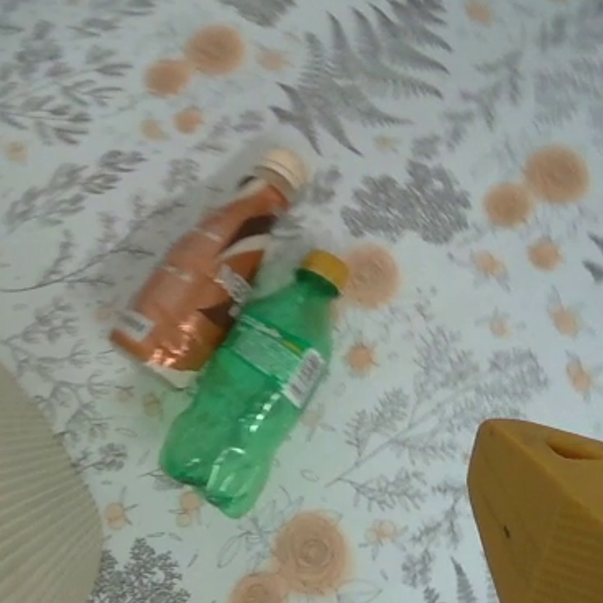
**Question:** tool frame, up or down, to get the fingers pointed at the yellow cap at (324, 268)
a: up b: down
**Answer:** b: down

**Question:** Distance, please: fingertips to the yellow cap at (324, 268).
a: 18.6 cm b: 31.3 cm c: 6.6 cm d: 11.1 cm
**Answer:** b: 31.3 cm

